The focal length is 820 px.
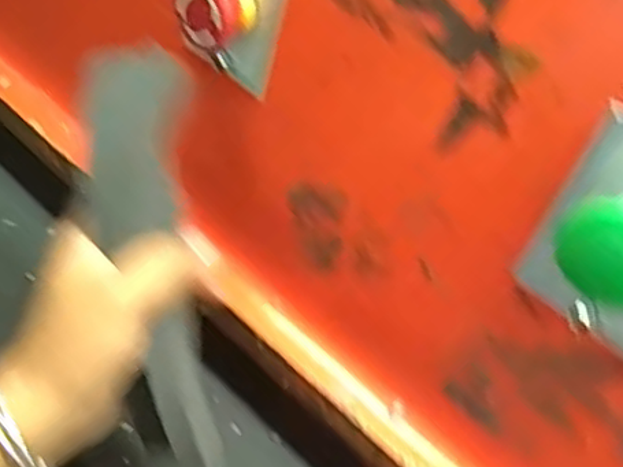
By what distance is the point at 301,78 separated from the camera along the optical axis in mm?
408

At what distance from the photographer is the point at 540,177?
0.347m

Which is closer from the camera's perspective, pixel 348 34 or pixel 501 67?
pixel 501 67

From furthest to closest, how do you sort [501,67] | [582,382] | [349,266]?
[349,266] > [582,382] > [501,67]

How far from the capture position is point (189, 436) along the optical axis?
367mm

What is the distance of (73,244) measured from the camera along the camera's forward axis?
1.219ft

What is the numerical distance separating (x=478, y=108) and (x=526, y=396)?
137mm

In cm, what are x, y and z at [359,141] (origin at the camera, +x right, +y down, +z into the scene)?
(2.1, -4.4, 40.1)

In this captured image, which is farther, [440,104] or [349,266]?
[349,266]

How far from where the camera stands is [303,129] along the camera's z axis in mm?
422

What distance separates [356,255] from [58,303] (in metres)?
0.156

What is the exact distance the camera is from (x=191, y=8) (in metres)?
0.403

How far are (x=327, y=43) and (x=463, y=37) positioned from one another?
6.9cm

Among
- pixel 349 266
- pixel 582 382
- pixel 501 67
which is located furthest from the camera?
pixel 349 266

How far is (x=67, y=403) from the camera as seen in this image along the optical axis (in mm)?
353

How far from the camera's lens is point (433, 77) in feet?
1.186

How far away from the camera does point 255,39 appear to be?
0.411m

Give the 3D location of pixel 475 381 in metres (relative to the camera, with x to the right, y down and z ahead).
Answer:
(0.076, 0.071, 0.416)

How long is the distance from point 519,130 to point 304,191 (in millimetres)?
128

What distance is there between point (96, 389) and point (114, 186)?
101 mm

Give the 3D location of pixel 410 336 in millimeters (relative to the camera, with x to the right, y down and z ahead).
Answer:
(48, 52, 432)

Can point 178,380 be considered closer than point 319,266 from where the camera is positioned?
Yes

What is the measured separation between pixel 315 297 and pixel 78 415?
0.155m
